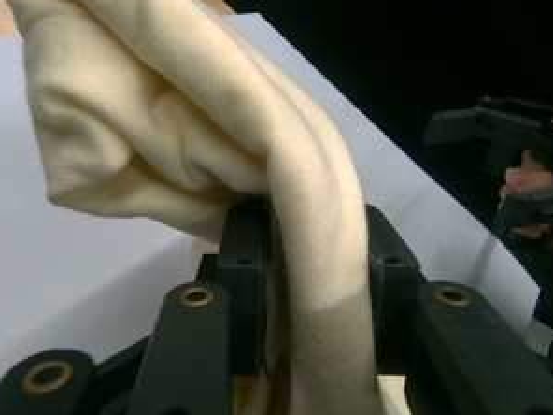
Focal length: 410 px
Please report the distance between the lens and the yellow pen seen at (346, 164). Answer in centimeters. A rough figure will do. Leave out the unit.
yellow pen not visible

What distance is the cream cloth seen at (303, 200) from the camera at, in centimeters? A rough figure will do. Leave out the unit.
8

